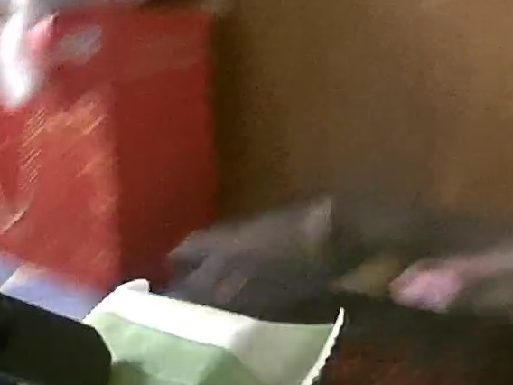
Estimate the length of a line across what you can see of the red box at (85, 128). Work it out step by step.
Real span: about 19.1 cm
Edges: (82, 11), (91, 286)
Span in the image = sqrt((91 - 82)^2 + (286 - 11)^2) = 275 px
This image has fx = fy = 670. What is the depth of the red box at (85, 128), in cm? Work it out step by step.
Depth = focal length * real span / span in the image = 670 * 19.1 / 275 = 46.5 cm
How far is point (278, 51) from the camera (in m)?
0.450
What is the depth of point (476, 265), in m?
0.299
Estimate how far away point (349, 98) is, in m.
0.424
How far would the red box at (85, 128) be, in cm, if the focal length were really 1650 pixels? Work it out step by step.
Depth = focal length * real span / span in the image = 1650 * 19.1 / 275 = 114.6 cm
